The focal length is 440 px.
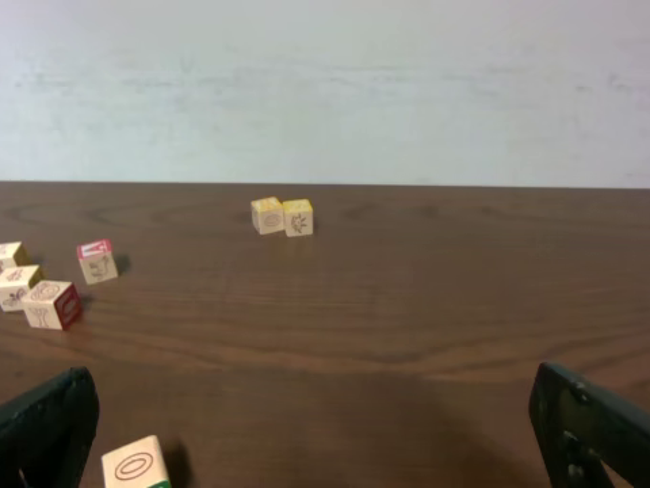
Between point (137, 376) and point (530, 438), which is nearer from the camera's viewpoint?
point (530, 438)

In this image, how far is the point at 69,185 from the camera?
612 mm

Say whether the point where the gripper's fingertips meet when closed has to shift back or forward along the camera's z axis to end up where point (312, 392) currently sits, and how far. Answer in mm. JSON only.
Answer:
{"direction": "forward", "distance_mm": 211}

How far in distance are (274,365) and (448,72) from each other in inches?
15.31

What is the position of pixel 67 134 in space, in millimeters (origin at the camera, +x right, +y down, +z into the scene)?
(-357, -151, 588)

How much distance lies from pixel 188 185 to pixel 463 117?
1.223ft

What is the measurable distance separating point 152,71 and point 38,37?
5.82 inches

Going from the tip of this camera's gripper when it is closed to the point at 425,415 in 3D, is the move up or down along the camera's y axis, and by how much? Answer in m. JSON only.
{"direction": "down", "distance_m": 0.078}

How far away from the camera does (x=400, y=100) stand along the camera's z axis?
53.4 cm

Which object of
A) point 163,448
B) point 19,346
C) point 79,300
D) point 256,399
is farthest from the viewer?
point 79,300

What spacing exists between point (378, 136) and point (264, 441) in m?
0.399

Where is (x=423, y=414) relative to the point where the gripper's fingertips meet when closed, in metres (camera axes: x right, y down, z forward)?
(0.069, 0.077, 0.197)

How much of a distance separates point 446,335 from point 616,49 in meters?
0.387

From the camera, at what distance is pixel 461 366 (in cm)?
32.6

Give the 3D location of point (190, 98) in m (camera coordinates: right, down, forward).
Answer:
(-0.172, -0.186, 0.551)

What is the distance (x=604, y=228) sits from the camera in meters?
0.498

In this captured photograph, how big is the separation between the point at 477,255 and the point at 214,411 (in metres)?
0.297

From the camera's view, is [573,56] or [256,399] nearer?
[256,399]

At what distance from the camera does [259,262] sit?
0.444 meters

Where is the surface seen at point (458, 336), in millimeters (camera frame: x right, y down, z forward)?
(105, 73, 352)

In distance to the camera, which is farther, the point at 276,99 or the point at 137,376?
the point at 276,99

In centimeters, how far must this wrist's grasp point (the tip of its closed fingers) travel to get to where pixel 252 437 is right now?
20.5

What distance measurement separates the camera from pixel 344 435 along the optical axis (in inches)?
10.91

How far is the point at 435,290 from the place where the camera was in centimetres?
40.4

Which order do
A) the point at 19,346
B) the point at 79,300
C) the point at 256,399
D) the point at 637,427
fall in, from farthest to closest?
1. the point at 79,300
2. the point at 19,346
3. the point at 256,399
4. the point at 637,427

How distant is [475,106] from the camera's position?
1.740 feet

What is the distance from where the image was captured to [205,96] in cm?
54.9
